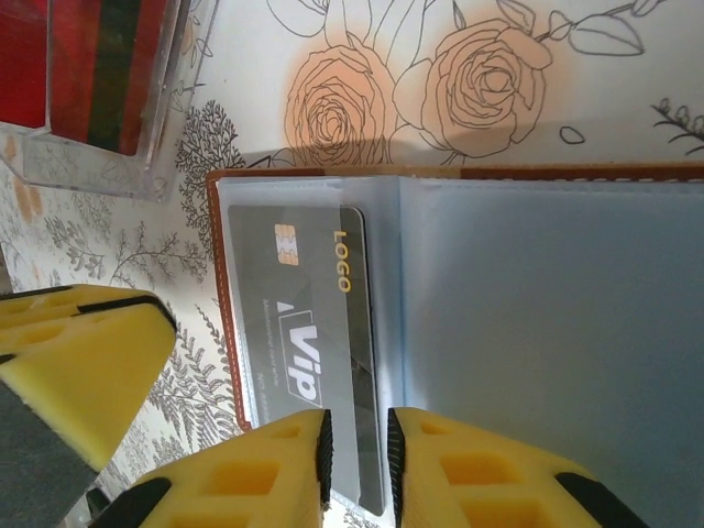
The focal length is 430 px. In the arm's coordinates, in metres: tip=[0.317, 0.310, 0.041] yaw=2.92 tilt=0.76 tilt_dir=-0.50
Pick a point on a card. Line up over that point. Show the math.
Card: pixel (299, 274)
Going straight down, the gripper lands at: (399, 400)
Offset right in the image ≈ -0.030 m
Offset up in the image ≈ 0.026 m
Image right, in the arm's axes = (cos(yaw), sin(yaw)) = (cos(2.92), sin(2.92)) = (-0.976, 0.220)
Image up, in the arm's axes = (-sin(yaw), cos(yaw)) = (-0.220, -0.976)
Move = offset right · image right + offset up · image up = -0.030 · (-0.976, 0.220) + 0.026 · (-0.220, -0.976) = (0.024, -0.032) m
Goal = tip + move = (0.317, 0.310) + (0.024, -0.032) = (0.341, 0.278) m
Length of the move = √(0.024² + (-0.032)²) = 0.040 m
Lined up to begin with (within 0.02 m)? 0.040 ≥ 0.02, so no
